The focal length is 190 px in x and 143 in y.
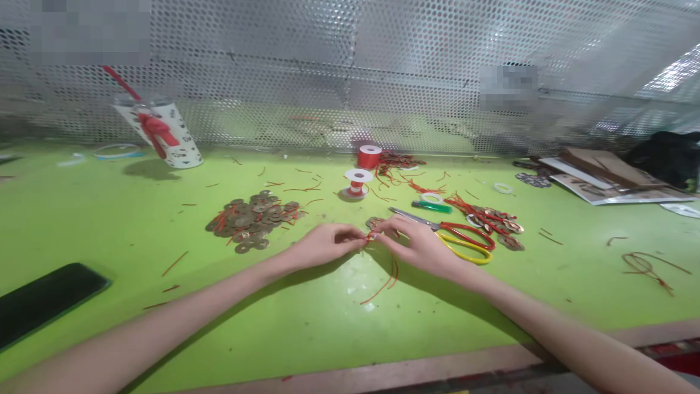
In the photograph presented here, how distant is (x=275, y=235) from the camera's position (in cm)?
32.9

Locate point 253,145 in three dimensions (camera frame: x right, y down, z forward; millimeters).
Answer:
(-295, -210, 583)

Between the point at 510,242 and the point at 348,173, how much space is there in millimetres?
361

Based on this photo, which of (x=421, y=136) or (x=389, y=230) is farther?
(x=421, y=136)

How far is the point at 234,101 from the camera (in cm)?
56.5

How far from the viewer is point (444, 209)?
0.422m

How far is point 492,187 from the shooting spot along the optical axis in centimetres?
52.7

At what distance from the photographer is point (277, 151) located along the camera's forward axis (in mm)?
576

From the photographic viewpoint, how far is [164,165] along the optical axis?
0.455 metres

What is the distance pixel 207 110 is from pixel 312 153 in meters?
0.368

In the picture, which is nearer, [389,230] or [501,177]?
[389,230]

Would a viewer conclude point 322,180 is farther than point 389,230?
Yes

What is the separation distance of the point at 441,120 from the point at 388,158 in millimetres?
498

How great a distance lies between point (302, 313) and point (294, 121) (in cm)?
67.4

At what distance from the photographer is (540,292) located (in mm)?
283

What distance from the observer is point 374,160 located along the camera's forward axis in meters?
0.534

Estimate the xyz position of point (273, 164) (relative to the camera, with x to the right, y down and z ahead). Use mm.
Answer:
(-205, -116, 514)

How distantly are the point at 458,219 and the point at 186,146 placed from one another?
632 millimetres

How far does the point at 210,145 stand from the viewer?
55.7 centimetres

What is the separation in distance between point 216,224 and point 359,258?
25.5cm

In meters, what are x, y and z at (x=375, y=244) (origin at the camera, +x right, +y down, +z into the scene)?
(0.046, 0.109, 0.334)

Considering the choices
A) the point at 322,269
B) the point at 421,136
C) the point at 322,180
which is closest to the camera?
the point at 322,269

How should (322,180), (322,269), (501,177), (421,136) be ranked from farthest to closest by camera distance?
(421,136)
(501,177)
(322,180)
(322,269)
